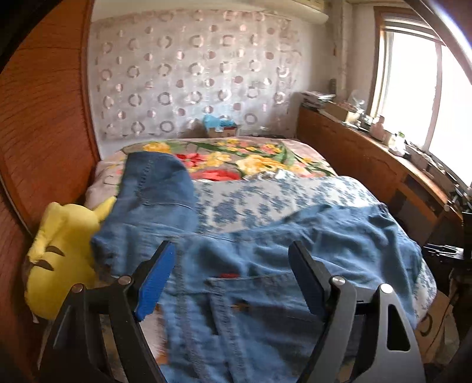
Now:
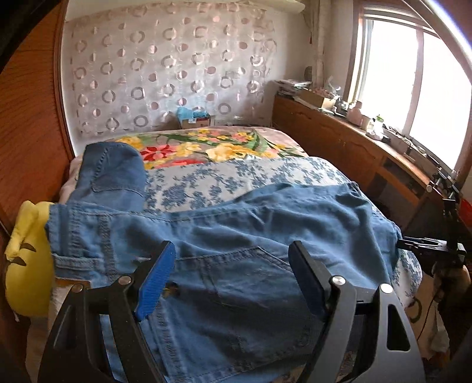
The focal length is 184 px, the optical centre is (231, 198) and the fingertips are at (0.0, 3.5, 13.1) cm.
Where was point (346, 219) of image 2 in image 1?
[377, 240]
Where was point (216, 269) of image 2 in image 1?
[280, 287]
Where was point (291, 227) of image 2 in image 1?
[334, 247]
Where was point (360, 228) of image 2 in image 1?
[389, 248]
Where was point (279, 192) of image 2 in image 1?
[323, 214]
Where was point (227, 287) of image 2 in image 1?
[291, 302]
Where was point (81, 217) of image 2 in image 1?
[150, 239]
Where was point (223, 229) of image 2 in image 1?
[282, 249]
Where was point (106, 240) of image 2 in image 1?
[177, 261]
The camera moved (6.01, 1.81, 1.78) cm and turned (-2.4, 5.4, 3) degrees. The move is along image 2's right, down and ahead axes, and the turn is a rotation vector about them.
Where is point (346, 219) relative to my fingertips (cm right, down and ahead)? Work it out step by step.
In image 1: (377, 240)
Lens distortion: too large to triangulate
Depth ≈ 28.5 cm
Right of the camera ≈ 20.7 cm
Down from the camera ≈ 3.8 cm
From the fingertips = (right, down, depth) - fingertips = (20.7, 3.8, 28.5) - (0.0, 3.5, 13.1) = (20.7, 0.3, 15.4) cm
If I closed now, would that point be between the fingertips? no
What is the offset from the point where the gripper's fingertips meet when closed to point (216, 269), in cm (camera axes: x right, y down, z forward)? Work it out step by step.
In image 1: (280, 287)
Lens distortion: too large to triangulate
Depth ≈ 18.3 cm
Right of the camera ≈ -1.6 cm
Down from the camera ≈ 7.5 cm
From the fingertips = (right, down, depth) - fingertips = (-1.6, 7.5, 18.3) - (0.0, 3.5, 13.1) = (-1.6, 4.0, 5.2) cm
If I closed now, would that point be between the fingertips? no
